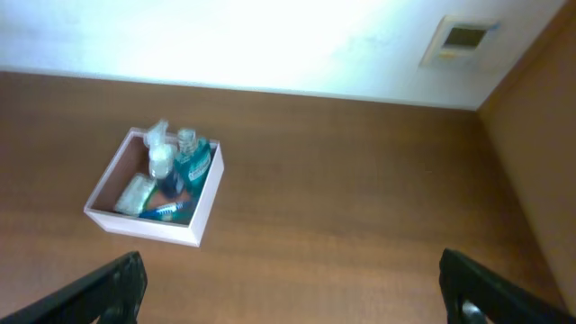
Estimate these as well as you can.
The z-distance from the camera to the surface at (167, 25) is 709 millimetres.
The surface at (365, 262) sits 574 millimetres from the camera.
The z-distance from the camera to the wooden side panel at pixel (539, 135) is 645 millimetres.
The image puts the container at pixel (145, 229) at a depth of 532 millimetres.
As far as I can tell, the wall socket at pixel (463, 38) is 689 millimetres from the camera.
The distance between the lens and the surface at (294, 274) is 554 millimetres.
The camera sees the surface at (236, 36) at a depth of 722 millimetres.
